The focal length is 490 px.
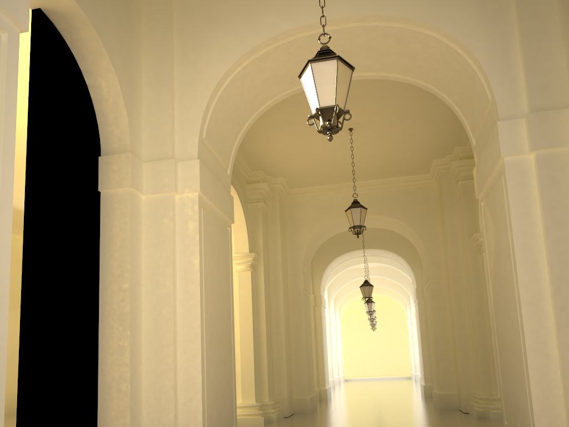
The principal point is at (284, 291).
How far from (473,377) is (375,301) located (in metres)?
28.3

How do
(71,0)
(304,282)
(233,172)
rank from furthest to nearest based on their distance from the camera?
(304,282), (233,172), (71,0)

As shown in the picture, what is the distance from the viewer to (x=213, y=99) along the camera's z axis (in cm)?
634

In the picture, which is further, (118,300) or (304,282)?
(304,282)

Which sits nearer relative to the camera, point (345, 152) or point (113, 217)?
point (113, 217)

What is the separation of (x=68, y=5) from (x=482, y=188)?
5277mm

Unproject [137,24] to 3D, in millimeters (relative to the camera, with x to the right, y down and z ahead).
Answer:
(-1913, -3473, 6334)

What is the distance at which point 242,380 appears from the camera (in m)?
12.2

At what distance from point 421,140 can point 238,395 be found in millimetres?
7765

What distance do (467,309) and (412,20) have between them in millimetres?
8100

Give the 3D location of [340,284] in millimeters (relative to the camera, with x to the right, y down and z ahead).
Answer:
(3225, -356, 27827)

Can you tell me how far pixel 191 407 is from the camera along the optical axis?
5728 mm

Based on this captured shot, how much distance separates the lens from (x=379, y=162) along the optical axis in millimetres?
12921

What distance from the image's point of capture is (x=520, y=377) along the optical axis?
17.7ft

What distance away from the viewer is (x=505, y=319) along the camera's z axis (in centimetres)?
584

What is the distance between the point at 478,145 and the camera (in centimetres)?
656

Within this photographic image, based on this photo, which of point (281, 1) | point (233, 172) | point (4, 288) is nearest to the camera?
point (4, 288)

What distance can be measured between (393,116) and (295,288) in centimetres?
569

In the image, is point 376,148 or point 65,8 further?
point 376,148

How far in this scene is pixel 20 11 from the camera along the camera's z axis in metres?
3.05

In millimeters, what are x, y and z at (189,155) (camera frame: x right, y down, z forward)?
(-1204, -1718, 6185)

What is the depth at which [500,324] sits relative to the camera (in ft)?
20.0

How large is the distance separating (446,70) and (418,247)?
877cm
